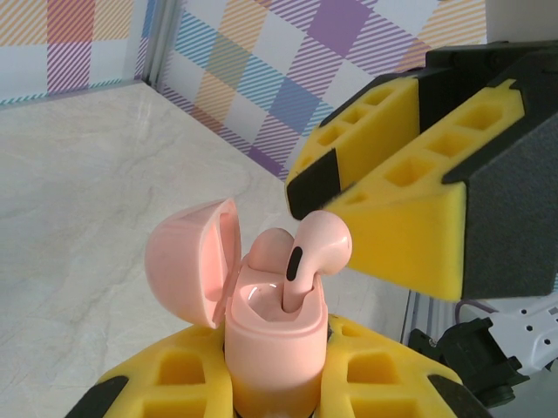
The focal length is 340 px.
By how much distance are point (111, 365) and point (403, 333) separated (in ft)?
1.418

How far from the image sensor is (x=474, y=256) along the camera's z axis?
83 mm

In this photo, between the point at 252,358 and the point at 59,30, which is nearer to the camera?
the point at 252,358

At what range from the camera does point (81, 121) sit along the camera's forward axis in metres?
0.579

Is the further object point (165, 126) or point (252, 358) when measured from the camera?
point (165, 126)

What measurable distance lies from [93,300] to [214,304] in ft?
1.213

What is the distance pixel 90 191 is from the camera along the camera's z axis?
483 mm

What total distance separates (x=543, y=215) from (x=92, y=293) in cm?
41.4

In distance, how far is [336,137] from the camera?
0.428 ft

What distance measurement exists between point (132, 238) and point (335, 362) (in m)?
0.441

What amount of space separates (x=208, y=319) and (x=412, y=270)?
5.4 cm

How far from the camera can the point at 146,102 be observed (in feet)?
2.314

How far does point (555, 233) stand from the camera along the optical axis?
0.087 metres

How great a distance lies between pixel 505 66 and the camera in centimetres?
11.2

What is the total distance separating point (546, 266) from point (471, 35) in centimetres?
58.9

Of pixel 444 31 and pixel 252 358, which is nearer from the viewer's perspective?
pixel 252 358

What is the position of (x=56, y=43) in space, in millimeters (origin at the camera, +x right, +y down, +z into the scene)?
(-365, -280, 568)

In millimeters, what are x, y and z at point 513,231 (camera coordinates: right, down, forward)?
(58, 5, 82)

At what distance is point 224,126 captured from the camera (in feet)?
2.658

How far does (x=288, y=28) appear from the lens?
2.149 feet

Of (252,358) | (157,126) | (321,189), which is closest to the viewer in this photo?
(252,358)

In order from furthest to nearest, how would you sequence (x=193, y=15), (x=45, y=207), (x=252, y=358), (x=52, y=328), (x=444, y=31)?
(x=193, y=15) → (x=444, y=31) → (x=45, y=207) → (x=52, y=328) → (x=252, y=358)

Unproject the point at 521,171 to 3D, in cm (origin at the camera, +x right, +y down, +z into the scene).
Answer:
(5.6, -0.9, 7.6)
